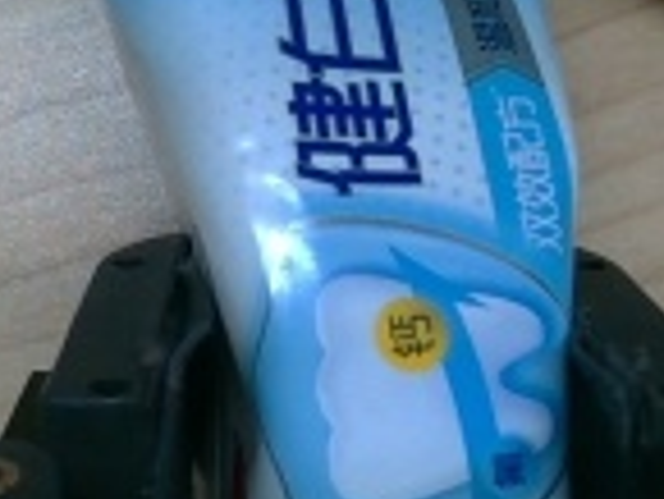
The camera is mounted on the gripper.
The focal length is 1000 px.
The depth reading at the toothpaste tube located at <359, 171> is 77 mm.
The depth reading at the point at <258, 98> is 77 mm.
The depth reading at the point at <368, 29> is 81 mm.
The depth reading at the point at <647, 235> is 117 mm.
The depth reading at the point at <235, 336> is 77 mm.
